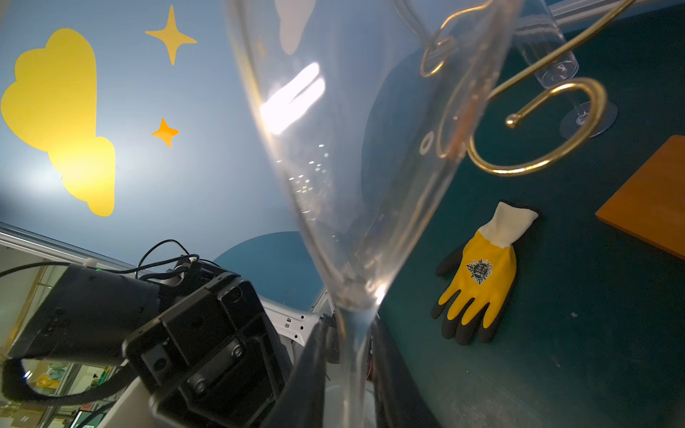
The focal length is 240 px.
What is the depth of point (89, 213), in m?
0.615
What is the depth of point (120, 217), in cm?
63.4
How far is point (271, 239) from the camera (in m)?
0.757
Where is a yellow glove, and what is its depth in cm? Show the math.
Pixel: (479, 289)
Opposite edges: (452, 337), (502, 202)
Apparent size = sqrt((502 - 452)^2 + (337 - 202)^2) = 144 px
True size: about 23.7 cm
Depth = focal length * true size / apparent size = 240 * 23.7 / 144 = 39.5 cm
